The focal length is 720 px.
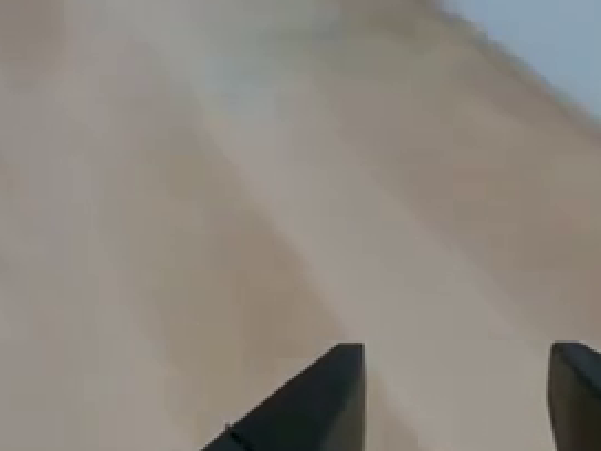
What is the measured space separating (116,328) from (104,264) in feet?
0.091

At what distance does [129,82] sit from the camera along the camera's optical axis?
0.312 meters

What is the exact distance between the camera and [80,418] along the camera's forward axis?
177 mm

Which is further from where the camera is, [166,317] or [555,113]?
[555,113]

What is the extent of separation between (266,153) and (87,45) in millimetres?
127

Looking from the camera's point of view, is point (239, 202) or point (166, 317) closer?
point (166, 317)

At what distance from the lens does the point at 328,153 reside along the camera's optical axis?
264 millimetres

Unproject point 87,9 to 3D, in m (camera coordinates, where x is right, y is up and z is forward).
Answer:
(-0.105, 0.107, 0.375)

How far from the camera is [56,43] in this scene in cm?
34.5

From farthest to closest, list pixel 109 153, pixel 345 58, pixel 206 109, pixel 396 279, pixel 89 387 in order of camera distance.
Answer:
1. pixel 345 58
2. pixel 206 109
3. pixel 109 153
4. pixel 396 279
5. pixel 89 387

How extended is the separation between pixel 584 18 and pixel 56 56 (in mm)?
227

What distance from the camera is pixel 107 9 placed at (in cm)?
37.4

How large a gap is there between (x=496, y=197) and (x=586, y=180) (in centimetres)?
3.6

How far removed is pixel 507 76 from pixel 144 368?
0.674 feet

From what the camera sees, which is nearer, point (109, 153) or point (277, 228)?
point (277, 228)

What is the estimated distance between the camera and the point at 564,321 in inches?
7.56

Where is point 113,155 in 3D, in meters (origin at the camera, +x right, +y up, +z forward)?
(-0.066, 0.025, 0.269)

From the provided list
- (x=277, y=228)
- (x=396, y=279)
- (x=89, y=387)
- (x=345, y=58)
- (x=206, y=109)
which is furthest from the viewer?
(x=345, y=58)

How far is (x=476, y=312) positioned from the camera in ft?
0.646

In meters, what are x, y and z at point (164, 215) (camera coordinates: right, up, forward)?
(-0.043, 0.003, 0.239)

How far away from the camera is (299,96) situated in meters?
0.299

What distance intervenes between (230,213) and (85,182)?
0.055 m

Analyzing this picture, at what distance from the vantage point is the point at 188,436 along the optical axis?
0.171m
